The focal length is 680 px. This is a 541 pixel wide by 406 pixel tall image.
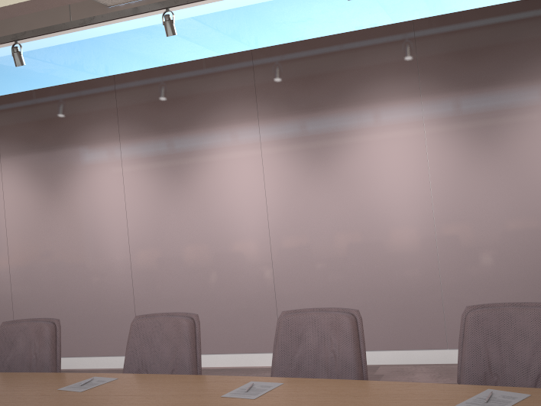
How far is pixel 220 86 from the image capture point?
663 centimetres

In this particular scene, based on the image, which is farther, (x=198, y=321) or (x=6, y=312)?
(x=6, y=312)

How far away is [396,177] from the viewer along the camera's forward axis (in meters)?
6.04

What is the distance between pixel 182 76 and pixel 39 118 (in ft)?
5.85

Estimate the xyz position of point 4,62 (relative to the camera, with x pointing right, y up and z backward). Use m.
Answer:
(-3.12, 1.65, -7.95)

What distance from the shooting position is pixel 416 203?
598 cm

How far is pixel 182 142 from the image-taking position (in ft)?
22.3

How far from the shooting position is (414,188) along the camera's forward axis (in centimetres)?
599

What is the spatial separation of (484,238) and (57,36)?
5141 mm

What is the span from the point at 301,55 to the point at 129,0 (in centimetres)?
195

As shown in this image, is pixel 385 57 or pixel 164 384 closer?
pixel 164 384

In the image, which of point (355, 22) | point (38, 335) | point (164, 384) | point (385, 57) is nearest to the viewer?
point (164, 384)

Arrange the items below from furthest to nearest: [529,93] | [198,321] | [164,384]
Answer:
[529,93] → [198,321] → [164,384]

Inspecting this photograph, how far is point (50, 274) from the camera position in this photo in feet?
24.3

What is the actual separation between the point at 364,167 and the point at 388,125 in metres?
0.44

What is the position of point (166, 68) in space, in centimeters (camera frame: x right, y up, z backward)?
(-105, 136, -683)

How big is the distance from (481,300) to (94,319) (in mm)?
3942

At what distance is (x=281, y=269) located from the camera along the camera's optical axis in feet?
21.2

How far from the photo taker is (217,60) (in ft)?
21.8

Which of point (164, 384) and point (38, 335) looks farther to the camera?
point (38, 335)

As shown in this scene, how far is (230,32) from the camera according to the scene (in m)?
6.93

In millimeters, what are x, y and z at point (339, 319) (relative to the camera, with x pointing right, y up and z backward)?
(349, -588, -3426)

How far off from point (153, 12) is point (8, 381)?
4.65 metres
